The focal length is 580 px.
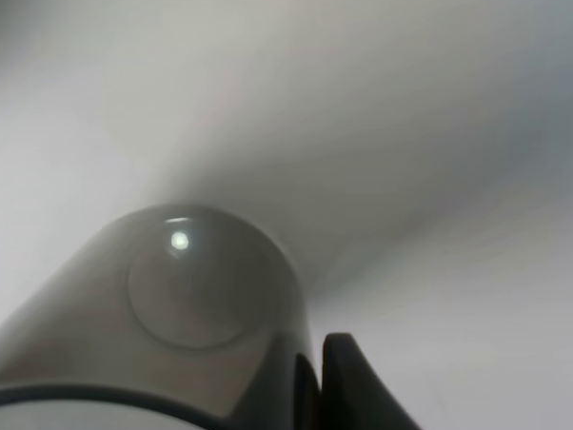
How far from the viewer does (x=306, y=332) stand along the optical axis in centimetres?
18.5

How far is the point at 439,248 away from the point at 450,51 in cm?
5.9

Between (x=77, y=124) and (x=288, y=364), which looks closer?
(x=288, y=364)

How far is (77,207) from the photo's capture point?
0.556 ft

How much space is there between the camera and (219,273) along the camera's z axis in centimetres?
17.1

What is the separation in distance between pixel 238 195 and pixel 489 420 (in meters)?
0.124

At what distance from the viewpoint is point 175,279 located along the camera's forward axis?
0.170 meters

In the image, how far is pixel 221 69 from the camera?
151mm

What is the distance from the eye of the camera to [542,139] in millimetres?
159

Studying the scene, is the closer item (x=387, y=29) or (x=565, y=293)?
(x=387, y=29)

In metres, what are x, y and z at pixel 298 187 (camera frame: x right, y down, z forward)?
(0.003, -0.008, 0.166)

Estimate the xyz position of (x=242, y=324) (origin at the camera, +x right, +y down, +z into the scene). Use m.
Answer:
(-0.013, 0.033, 0.174)

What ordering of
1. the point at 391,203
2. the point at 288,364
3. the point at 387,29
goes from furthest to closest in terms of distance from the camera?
the point at 391,203, the point at 387,29, the point at 288,364

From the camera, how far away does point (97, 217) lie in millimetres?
171

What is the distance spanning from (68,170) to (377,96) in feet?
0.290

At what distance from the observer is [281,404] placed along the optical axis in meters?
0.092

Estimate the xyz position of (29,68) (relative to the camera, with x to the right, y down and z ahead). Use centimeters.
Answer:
(-6.7, -3.8, 15.2)

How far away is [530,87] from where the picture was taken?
0.152m

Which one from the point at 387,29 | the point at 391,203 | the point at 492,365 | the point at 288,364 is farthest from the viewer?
the point at 492,365

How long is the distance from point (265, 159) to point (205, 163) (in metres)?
0.017

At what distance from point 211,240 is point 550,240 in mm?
101

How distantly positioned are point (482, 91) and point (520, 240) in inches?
1.92

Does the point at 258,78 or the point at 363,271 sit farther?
the point at 363,271
